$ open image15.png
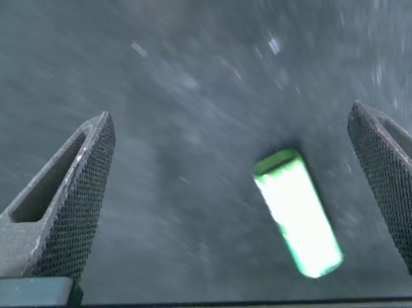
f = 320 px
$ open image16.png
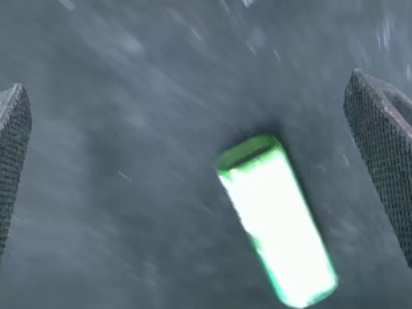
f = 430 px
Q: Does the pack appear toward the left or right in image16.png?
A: Right
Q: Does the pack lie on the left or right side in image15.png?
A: Right
